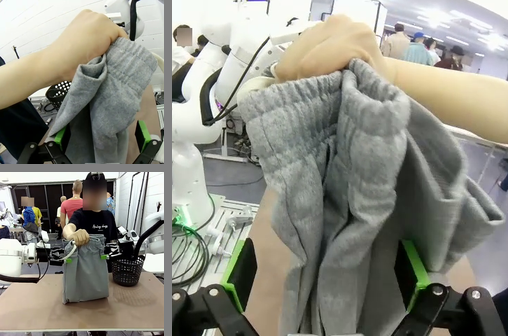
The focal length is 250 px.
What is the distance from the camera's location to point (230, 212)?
0.816 metres

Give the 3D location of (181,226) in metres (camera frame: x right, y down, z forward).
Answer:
(-0.490, 0.182, 0.666)

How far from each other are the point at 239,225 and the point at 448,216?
2.589 feet

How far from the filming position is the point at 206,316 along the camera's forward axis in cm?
7.7

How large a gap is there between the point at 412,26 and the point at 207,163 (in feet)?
17.772

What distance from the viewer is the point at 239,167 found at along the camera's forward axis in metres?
2.485

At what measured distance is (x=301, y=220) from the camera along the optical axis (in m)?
0.121

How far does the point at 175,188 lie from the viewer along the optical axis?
0.656 metres

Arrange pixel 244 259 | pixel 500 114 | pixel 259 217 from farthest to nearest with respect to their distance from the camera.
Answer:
1. pixel 259 217
2. pixel 500 114
3. pixel 244 259

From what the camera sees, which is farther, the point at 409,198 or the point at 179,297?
the point at 409,198

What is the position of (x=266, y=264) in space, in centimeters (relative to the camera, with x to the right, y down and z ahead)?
(-15.9, 21.0, 51.2)

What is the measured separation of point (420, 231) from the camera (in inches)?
4.38

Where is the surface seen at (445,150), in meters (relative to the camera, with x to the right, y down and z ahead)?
(0.048, -0.008, 0.109)

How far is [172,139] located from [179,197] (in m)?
0.207

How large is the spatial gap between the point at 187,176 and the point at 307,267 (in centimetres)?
67.3

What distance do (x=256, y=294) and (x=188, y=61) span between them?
8.299ft

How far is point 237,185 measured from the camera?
2.238 metres

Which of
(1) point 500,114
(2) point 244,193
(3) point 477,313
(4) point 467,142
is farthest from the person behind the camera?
(4) point 467,142

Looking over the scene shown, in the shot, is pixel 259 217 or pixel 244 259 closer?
pixel 244 259

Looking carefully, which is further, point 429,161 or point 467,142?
point 467,142

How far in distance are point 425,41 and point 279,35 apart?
4076mm

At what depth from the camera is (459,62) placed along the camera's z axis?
359.5 cm

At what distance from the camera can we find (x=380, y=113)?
3.66 inches
